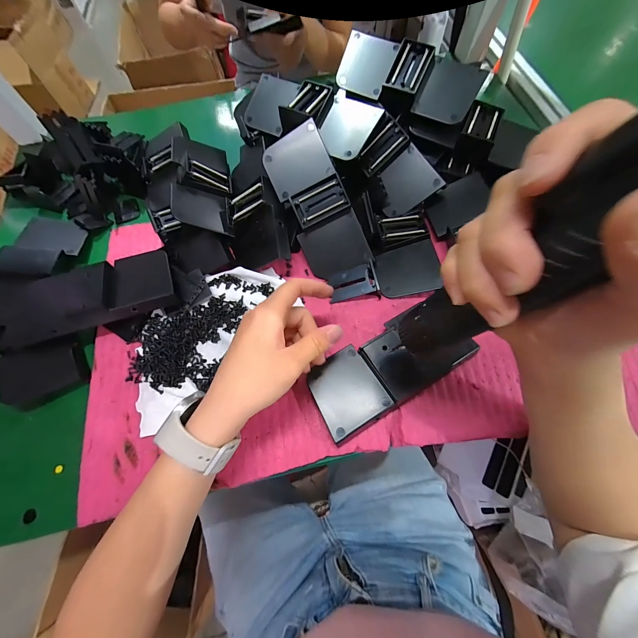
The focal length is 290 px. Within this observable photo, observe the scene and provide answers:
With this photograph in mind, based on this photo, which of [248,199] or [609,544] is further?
[248,199]

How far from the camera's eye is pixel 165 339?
316 millimetres

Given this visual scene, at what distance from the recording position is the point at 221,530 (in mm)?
459

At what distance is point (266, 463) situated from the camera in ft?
0.890

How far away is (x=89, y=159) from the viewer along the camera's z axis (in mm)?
392

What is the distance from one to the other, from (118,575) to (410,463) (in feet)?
1.266

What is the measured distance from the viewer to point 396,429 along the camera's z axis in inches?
10.92

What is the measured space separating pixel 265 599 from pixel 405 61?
2.271ft

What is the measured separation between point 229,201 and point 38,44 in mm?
1966

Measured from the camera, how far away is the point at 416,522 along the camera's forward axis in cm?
40.9

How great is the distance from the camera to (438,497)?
446mm

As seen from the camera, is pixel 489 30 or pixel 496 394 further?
pixel 489 30

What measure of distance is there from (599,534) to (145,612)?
13.72 inches

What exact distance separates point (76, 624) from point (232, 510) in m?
0.274

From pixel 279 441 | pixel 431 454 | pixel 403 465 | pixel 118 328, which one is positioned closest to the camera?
pixel 279 441

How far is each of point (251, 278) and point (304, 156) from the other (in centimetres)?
14.8

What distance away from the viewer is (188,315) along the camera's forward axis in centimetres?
32.7

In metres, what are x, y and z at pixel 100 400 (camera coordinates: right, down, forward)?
(-0.223, 0.083, 0.298)

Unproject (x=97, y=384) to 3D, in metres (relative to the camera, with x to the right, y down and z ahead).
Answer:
(-0.232, 0.069, 0.305)

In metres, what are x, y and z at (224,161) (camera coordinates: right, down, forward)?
(-0.135, -0.224, 0.416)

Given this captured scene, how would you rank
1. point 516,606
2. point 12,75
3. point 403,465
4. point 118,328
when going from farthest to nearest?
point 12,75
point 516,606
point 403,465
point 118,328

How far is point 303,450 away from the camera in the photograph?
0.275 m

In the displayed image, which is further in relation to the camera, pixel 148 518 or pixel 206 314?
pixel 206 314
